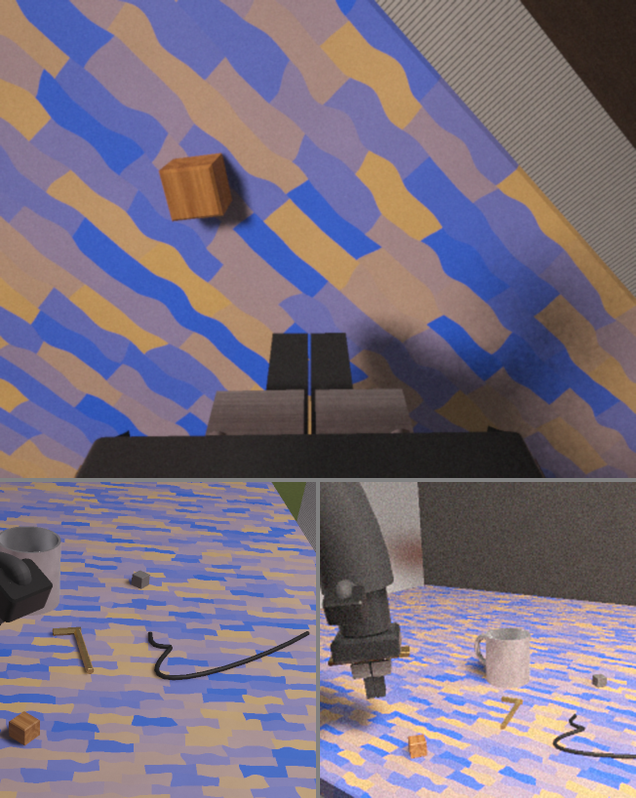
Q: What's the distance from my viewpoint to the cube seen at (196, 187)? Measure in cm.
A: 17.2
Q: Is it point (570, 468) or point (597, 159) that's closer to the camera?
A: point (570, 468)
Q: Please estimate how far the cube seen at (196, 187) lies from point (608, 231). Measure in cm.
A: 121.1
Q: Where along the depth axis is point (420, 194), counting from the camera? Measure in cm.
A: 19.1
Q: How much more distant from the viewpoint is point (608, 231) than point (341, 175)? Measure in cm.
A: 94.8
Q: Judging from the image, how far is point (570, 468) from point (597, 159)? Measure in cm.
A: 100.3
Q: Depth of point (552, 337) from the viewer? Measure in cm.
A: 21.6
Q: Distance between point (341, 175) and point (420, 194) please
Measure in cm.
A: 3.2
